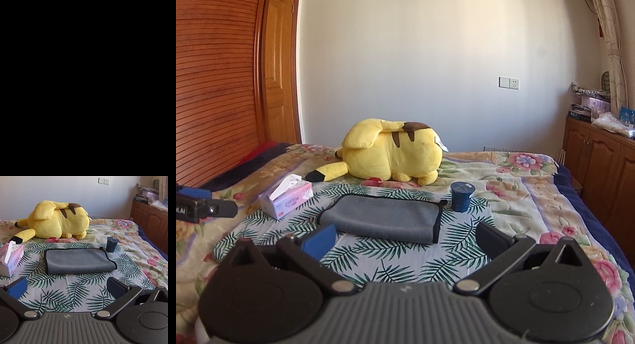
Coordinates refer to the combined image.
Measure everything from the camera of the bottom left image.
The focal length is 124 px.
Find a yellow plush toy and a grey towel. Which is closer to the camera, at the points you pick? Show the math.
Yellow plush toy: pixel (58, 221), depth ≈ 71.9 cm
Grey towel: pixel (79, 261), depth ≈ 52.0 cm
Compare the depths: 52.0 < 71.9
Answer: grey towel
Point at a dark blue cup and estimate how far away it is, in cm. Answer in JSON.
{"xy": [112, 244], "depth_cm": 60.7}
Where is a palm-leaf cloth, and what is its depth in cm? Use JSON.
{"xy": [67, 288], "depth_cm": 39.4}
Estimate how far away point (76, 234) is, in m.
0.782
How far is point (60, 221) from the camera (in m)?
0.725
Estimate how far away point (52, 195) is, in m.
1.574
